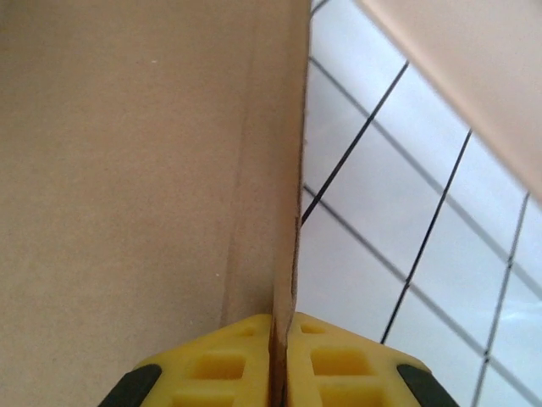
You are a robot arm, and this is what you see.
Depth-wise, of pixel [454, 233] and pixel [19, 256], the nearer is pixel [19, 256].
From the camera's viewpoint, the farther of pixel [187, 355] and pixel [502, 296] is pixel [502, 296].
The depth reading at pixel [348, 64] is 29.7 centimeters.
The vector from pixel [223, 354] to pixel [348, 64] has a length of 28.7 centimeters.
